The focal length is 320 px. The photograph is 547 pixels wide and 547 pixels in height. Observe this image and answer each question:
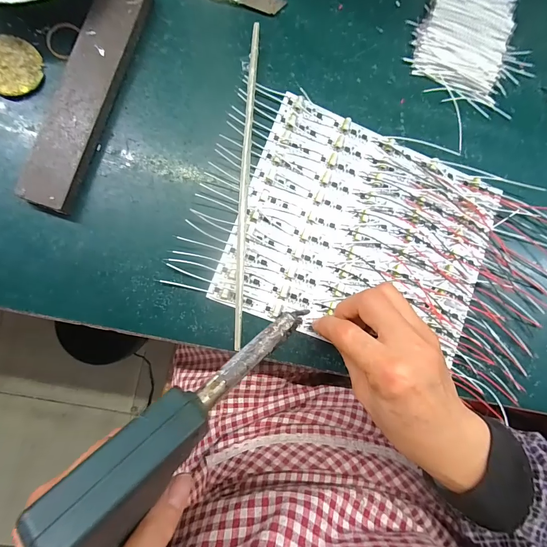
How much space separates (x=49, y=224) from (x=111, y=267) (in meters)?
0.06

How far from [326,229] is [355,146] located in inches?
3.33

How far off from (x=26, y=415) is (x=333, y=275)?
35.84 inches

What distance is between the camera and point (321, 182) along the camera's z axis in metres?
0.28

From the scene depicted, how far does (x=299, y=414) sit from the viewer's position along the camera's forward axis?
31.6cm

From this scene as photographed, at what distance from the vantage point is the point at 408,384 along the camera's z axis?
0.617 feet

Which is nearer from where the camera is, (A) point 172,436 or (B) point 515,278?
(A) point 172,436

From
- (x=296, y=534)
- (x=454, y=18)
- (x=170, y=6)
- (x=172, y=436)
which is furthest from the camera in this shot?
(x=454, y=18)

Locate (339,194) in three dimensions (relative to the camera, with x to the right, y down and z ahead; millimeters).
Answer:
(60, -72, 287)

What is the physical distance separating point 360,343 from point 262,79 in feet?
0.79

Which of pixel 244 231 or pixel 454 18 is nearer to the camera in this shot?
pixel 244 231

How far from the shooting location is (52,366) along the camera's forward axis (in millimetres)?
934

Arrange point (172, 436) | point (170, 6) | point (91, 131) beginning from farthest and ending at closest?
point (170, 6) → point (91, 131) → point (172, 436)

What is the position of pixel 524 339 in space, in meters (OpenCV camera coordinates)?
(0.243, 0.064, 0.306)

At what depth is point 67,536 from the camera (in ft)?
0.41

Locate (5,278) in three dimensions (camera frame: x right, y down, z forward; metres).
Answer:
(-0.204, 0.004, 0.240)

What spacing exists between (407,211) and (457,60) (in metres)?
0.16

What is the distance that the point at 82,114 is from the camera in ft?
0.80

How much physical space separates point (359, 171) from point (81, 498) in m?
0.29

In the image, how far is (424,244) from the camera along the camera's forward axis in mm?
289

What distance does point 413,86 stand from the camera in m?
0.31

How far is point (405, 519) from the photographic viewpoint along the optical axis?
0.24 meters

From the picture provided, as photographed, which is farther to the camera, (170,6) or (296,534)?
(170,6)
